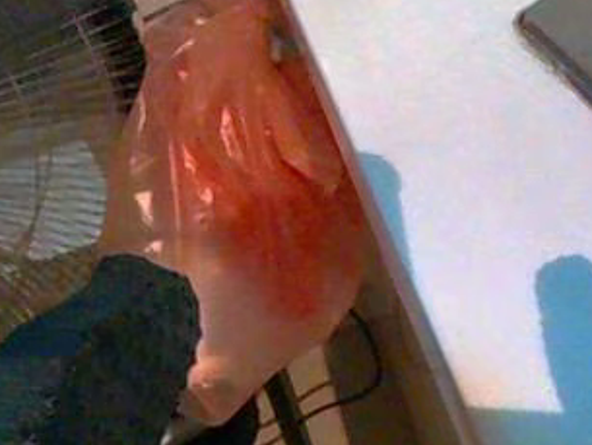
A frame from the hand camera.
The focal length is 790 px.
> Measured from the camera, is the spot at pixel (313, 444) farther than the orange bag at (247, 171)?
Yes.
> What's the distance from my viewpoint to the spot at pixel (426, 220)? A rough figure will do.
About 20cm.
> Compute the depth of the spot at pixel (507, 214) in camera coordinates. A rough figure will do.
About 19cm.
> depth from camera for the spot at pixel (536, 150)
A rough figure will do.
About 20cm.
